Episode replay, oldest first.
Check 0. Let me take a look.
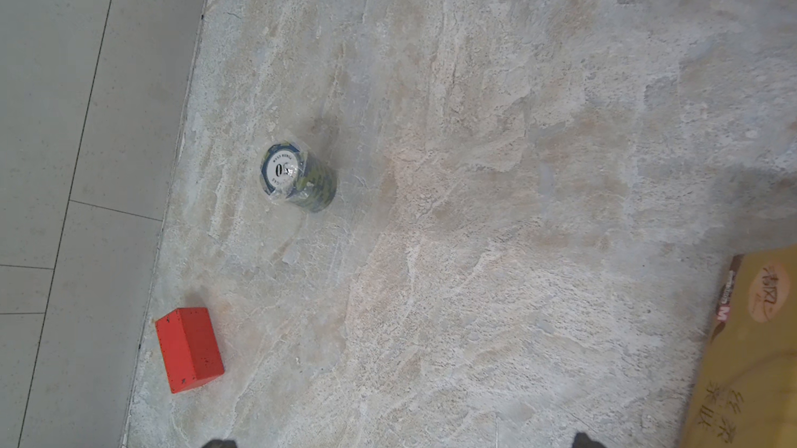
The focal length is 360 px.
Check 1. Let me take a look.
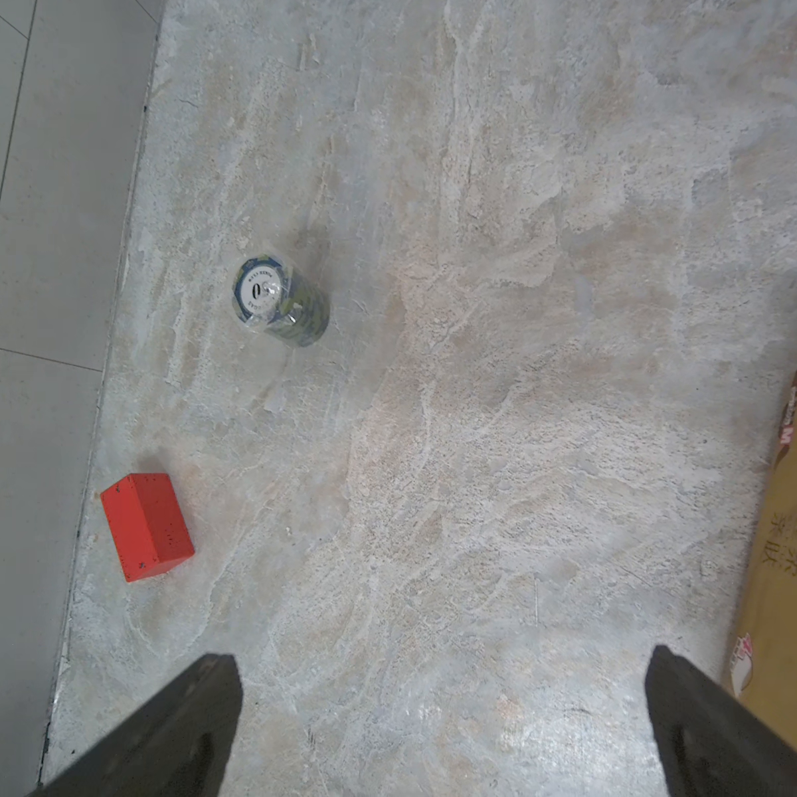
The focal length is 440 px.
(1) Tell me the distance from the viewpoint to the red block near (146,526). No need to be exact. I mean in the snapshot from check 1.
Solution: 27 cm.
